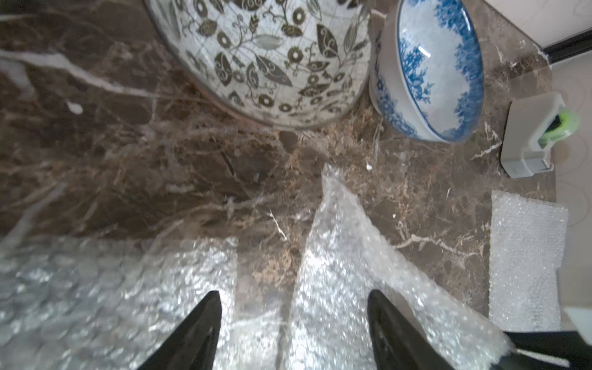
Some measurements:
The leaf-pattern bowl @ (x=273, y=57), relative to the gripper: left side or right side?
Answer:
left
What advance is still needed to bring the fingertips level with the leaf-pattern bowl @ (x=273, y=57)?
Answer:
10.5 cm
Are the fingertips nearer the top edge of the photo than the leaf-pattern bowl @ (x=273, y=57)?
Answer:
no
